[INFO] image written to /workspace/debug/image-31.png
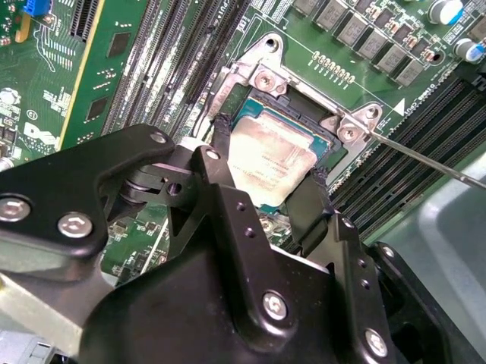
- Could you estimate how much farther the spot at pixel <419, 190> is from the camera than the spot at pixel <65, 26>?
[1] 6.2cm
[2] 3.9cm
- [2] 3.9cm
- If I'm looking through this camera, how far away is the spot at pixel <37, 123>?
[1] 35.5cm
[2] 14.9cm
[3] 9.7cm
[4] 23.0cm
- [2] 14.9cm
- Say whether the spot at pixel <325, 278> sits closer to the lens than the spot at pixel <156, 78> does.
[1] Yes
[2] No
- [1] Yes
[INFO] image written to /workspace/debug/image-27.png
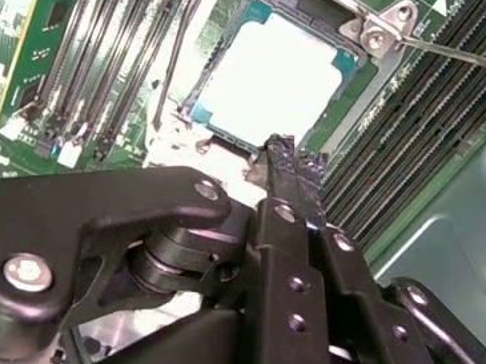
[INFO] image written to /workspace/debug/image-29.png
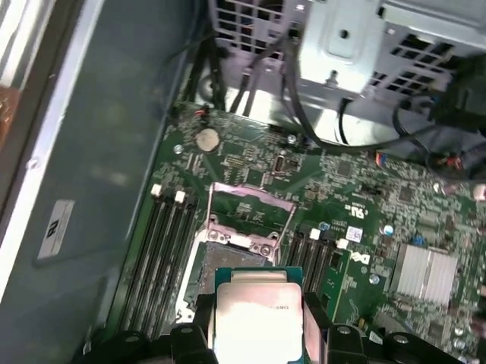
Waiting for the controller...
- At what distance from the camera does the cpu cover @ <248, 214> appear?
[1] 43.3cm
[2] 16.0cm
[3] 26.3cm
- [3] 26.3cm
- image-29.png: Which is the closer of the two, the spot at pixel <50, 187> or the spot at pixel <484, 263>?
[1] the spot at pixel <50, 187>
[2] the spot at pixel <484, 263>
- [1] the spot at pixel <50, 187>
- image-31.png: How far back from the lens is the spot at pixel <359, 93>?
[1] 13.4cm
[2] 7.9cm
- [1] 13.4cm
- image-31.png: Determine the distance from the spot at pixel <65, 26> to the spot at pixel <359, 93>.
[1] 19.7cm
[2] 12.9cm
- [2] 12.9cm
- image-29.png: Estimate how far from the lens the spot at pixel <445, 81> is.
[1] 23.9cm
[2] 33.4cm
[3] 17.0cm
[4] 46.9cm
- [1] 23.9cm
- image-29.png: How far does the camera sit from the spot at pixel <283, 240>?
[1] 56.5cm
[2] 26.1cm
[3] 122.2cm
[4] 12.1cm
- [2] 26.1cm
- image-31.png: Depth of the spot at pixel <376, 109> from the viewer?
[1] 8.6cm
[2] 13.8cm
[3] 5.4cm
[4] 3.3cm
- [2] 13.8cm
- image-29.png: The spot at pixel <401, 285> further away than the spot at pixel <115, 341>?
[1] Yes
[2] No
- [1] Yes
